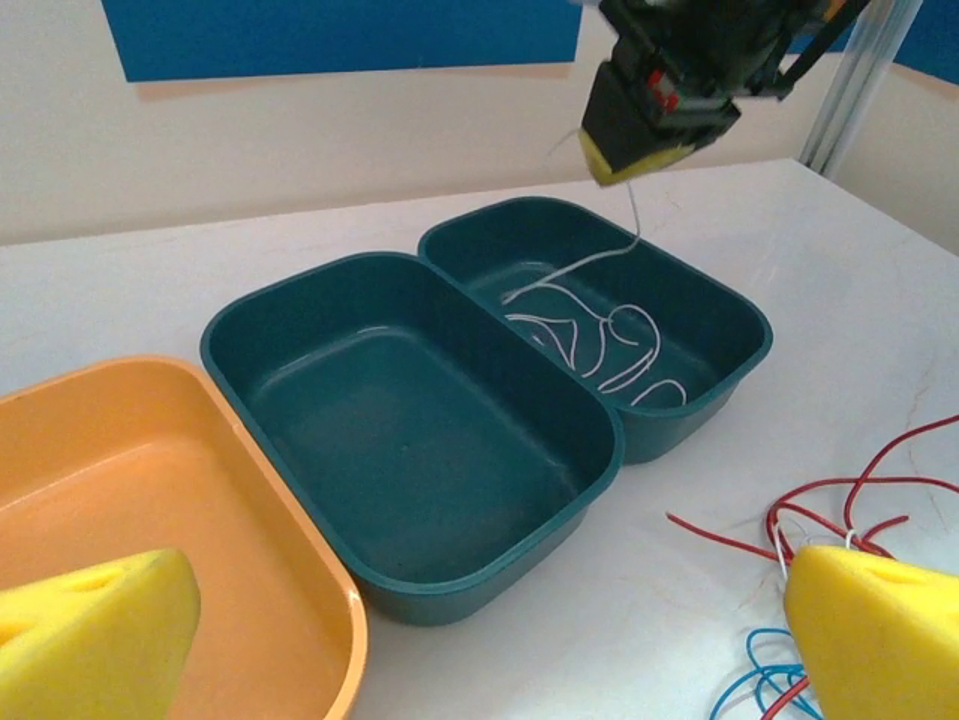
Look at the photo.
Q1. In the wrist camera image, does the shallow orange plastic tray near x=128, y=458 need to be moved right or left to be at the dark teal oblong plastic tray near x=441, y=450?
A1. right

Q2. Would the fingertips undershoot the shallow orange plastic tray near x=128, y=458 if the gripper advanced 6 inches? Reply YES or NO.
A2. YES

